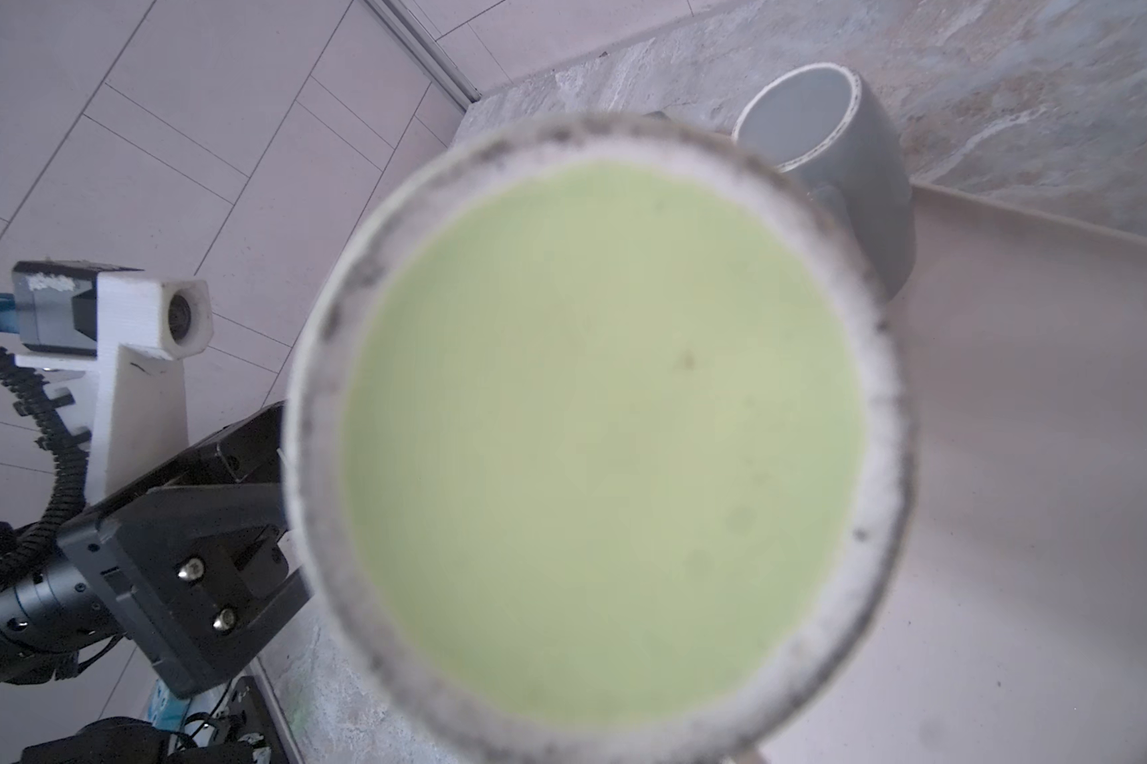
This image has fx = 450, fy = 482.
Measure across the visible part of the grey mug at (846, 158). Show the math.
Real size ≈ 9.2 cm
Edges: (770, 82), (912, 224)
Size in pixels = √((912 − 770)² + (224 − 82)²) = 201 px
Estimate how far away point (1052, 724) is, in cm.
16.0
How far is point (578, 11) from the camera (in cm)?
51.9
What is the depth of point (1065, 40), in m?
0.241
